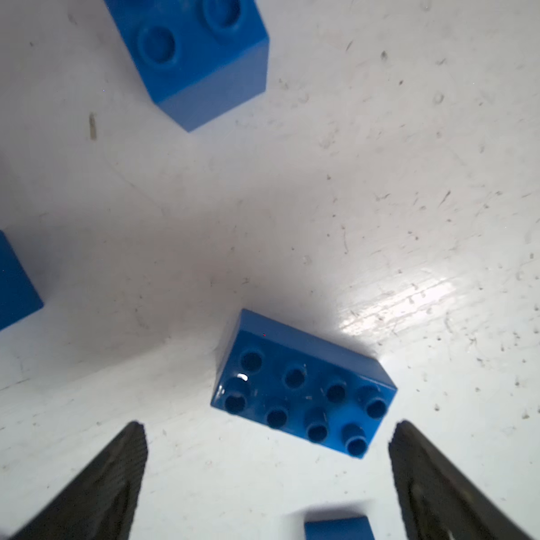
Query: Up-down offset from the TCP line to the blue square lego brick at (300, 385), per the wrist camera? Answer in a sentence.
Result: The vertical component of the blue square lego brick at (300, 385)'s offset from the gripper axis, in the wrist image, is 0.4 centimetres up.
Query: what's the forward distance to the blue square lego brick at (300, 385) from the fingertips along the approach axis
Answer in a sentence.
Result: The blue square lego brick at (300, 385) lies ahead of the gripper tips, along the gripper axis, by 1.5 centimetres.
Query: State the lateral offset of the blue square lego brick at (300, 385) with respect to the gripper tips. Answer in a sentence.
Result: For the fingers to line up with the blue square lego brick at (300, 385), the hand should shift 1.2 centimetres right.
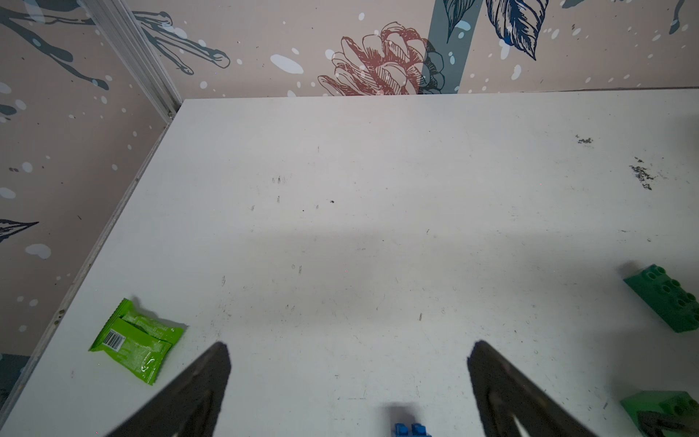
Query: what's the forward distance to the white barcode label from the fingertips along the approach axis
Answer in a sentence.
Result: The white barcode label lies ahead of the gripper tips, along the gripper axis, by 11.9 centimetres.
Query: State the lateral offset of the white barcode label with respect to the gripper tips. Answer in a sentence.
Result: For the fingers to line up with the white barcode label, the hand should shift 25.4 centimetres left.
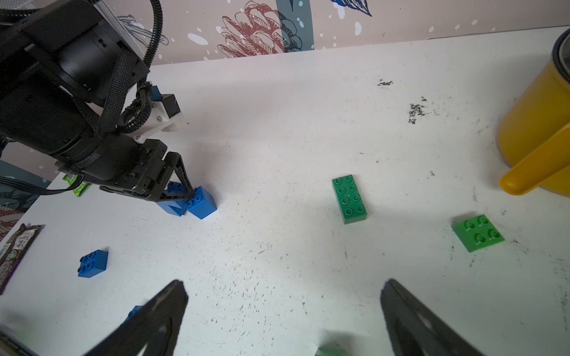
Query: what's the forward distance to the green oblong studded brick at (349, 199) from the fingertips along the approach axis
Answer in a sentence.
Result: The green oblong studded brick at (349, 199) lies ahead of the gripper tips, along the gripper axis, by 18.4 centimetres.
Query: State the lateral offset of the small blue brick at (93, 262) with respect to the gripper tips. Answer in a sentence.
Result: For the fingers to line up with the small blue brick at (93, 262), the hand should shift 32.3 centimetres left.
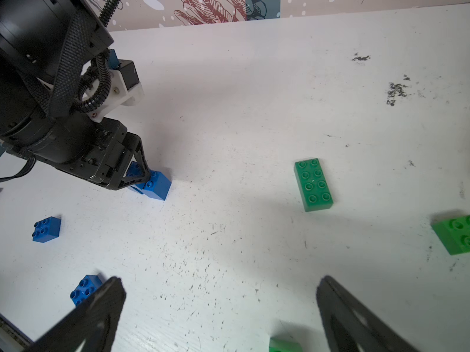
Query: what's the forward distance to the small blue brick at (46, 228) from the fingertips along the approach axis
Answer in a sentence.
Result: The small blue brick at (46, 228) lies ahead of the gripper tips, along the gripper axis, by 19.7 centimetres.
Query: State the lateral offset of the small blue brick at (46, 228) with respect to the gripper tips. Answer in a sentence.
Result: For the fingers to line up with the small blue brick at (46, 228), the hand should shift 29.8 centimetres left.
